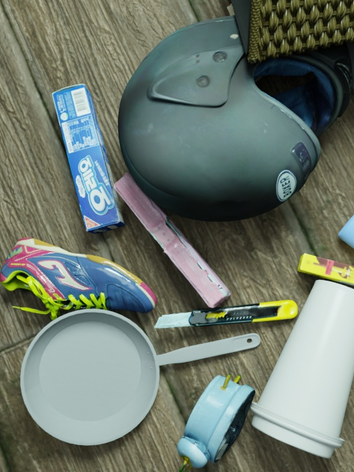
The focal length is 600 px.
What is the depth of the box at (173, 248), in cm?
89.1
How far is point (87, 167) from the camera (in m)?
0.907
